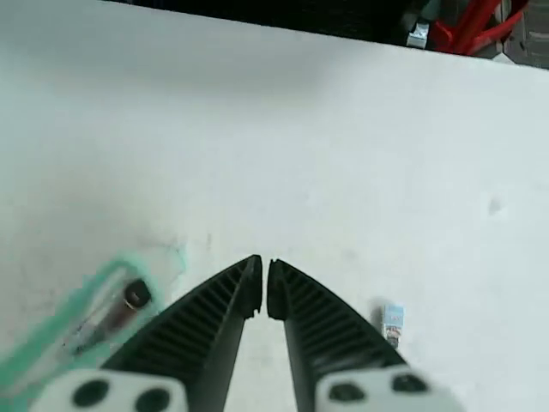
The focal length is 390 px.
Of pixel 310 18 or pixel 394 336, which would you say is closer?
pixel 394 336

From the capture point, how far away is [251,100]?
400mm

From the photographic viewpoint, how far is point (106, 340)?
0.316m

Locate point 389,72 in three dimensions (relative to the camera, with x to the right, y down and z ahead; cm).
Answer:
(11.4, -14.4, 41.9)

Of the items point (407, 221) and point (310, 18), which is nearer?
point (407, 221)

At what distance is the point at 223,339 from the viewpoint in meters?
0.099

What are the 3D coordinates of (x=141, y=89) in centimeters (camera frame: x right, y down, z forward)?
(-14.5, -12.0, 40.0)

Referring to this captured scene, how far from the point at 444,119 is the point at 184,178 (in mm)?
271

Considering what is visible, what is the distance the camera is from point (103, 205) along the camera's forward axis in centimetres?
35.5

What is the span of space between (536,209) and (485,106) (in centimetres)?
11.8

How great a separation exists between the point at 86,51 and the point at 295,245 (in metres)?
0.303

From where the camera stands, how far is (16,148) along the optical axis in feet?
1.215

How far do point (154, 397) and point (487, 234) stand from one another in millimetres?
362

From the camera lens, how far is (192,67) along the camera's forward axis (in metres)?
0.412

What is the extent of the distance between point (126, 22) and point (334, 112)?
24.9 cm

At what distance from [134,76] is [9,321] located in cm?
25.6

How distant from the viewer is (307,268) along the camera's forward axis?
0.345m

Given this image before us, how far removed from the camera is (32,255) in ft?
1.108

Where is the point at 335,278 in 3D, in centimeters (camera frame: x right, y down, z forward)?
(4.7, 6.4, 34.3)

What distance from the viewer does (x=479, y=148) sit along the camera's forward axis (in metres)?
0.392

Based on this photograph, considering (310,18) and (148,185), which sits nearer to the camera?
(148,185)
